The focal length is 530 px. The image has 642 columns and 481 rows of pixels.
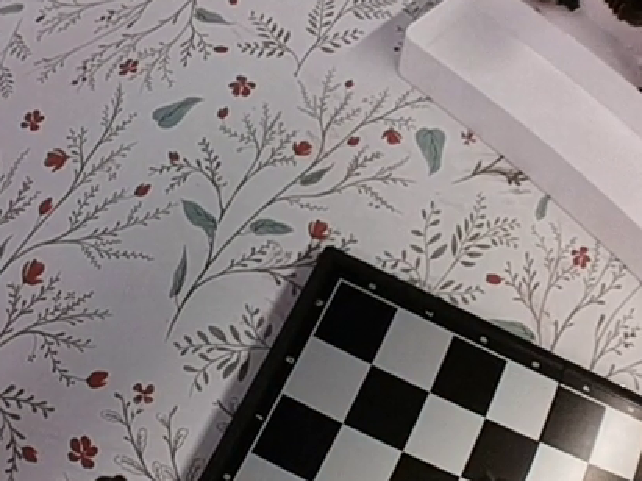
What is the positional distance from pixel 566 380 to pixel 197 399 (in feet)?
0.62

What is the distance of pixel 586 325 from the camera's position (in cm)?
28.1

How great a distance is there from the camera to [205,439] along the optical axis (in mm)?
247

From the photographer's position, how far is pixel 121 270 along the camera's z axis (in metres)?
0.28

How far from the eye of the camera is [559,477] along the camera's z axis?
0.23 m

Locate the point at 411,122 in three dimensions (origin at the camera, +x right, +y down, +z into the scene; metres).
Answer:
(0.057, -0.073, 0.324)

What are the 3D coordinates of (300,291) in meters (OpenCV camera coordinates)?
(-0.011, 0.027, 0.279)

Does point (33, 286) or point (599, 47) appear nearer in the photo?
point (33, 286)

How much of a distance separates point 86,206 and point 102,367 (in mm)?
95

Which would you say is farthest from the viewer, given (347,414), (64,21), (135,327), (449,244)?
(64,21)

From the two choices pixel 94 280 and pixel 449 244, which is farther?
pixel 449 244

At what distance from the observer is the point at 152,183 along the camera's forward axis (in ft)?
0.97

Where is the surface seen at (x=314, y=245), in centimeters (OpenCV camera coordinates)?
(-0.3, 0.3, 28.9)

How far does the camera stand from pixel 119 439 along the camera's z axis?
0.24 m

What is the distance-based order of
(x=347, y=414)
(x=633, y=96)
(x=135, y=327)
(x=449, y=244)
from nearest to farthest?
1. (x=347, y=414)
2. (x=135, y=327)
3. (x=449, y=244)
4. (x=633, y=96)

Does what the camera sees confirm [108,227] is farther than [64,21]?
No

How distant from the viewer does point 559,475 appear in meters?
0.23

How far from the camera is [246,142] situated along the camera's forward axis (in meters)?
0.31

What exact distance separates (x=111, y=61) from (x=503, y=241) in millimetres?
279

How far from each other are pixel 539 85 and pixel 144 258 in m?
0.28

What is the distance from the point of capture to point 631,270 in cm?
29.4

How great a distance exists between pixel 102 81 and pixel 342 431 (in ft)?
0.87

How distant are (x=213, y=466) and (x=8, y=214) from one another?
0.19 metres
